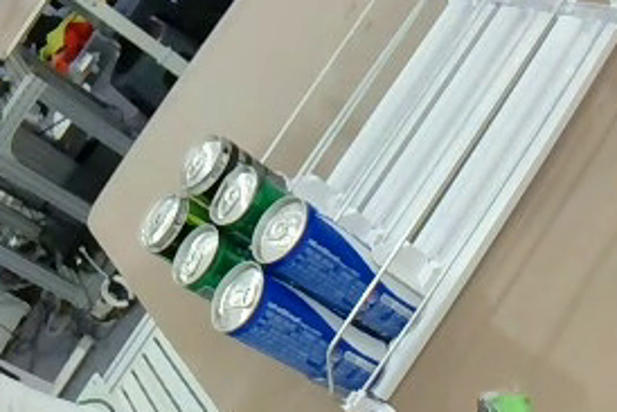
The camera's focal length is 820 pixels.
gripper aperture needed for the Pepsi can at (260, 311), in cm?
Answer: Looks like 4.8 cm.
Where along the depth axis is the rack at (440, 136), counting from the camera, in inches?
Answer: It's 27.4 in away.
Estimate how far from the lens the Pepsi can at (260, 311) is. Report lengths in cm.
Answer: It's about 53.0 cm away.
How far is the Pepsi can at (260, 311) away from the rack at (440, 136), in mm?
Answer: It's about 256 mm.
